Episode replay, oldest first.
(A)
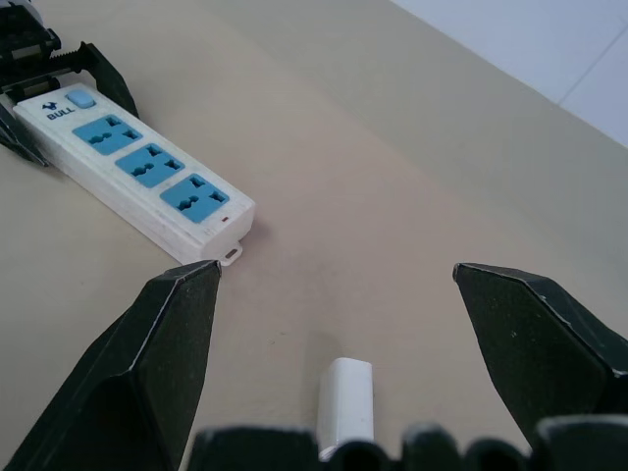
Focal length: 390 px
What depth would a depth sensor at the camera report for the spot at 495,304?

3.3 in

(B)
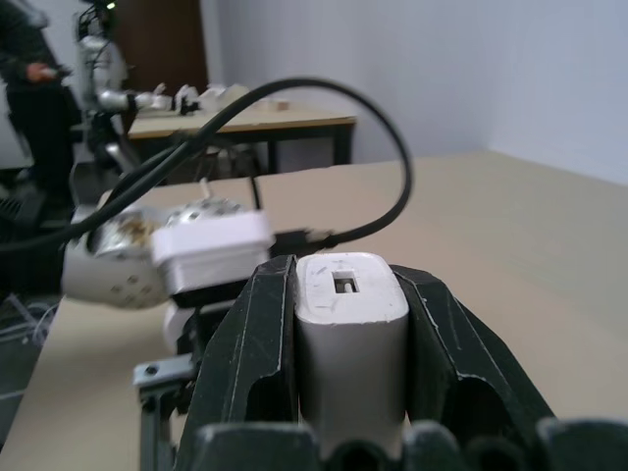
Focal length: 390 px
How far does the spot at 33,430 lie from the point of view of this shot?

8.9 in

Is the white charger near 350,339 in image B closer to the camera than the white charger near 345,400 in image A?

yes

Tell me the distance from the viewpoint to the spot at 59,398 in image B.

9.7 in

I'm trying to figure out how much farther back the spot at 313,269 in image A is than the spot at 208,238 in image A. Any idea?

1.9 in

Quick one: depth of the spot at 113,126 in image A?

10.3 in

